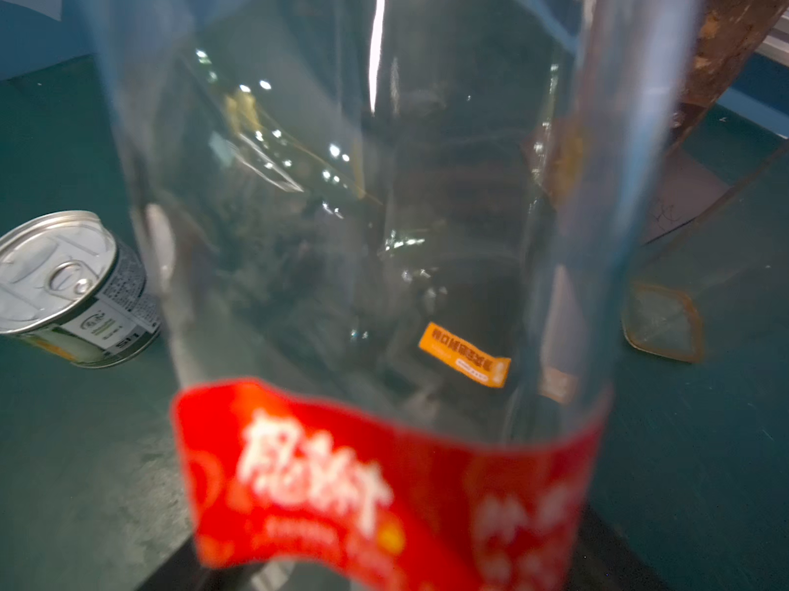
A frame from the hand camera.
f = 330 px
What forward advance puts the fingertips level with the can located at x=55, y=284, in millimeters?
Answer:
Around 111 mm.
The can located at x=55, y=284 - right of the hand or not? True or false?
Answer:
False.
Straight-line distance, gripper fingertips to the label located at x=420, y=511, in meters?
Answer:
Around 0.023 m.
